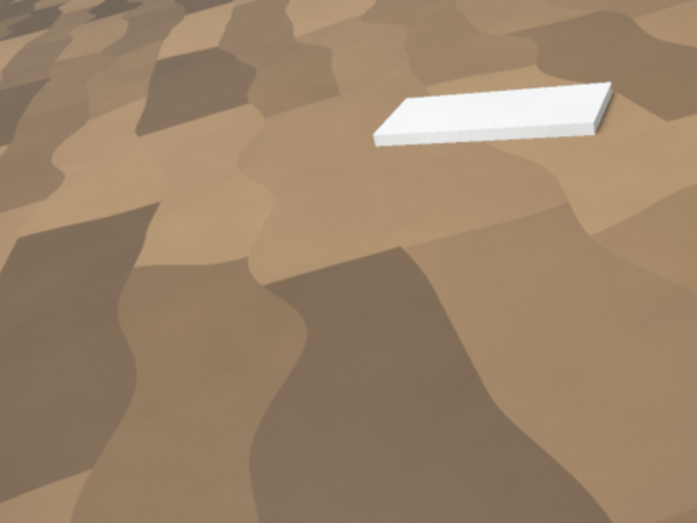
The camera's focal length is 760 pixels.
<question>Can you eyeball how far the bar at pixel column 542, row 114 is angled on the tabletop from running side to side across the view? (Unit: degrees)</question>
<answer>26°</answer>
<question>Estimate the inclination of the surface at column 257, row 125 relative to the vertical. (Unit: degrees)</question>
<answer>90°</answer>
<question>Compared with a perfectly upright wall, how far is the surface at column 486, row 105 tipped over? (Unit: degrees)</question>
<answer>90°</answer>
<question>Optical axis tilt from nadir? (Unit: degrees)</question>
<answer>61°</answer>
